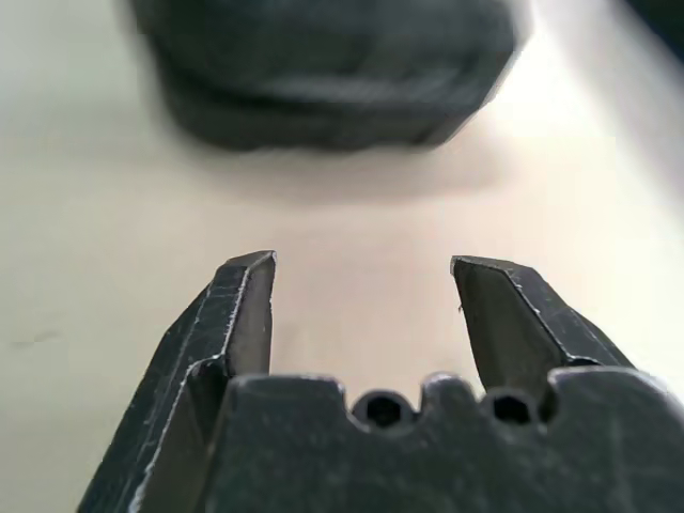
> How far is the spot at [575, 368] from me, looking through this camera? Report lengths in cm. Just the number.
6.2
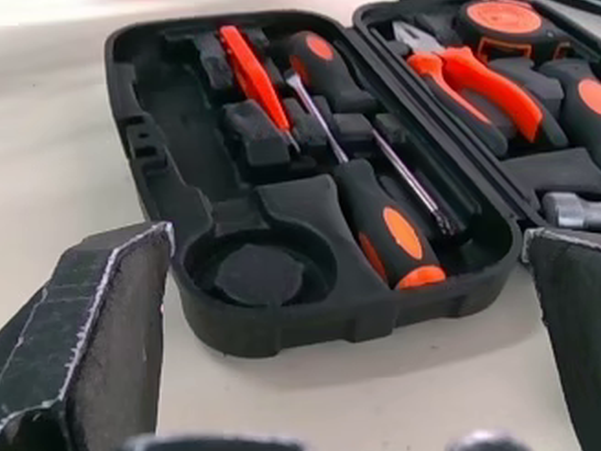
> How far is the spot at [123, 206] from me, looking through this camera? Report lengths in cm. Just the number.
32.7
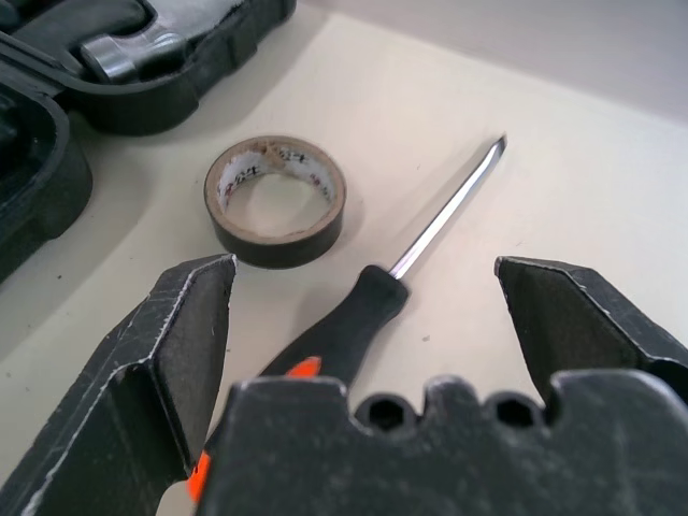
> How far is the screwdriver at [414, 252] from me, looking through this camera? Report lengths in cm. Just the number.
16.4
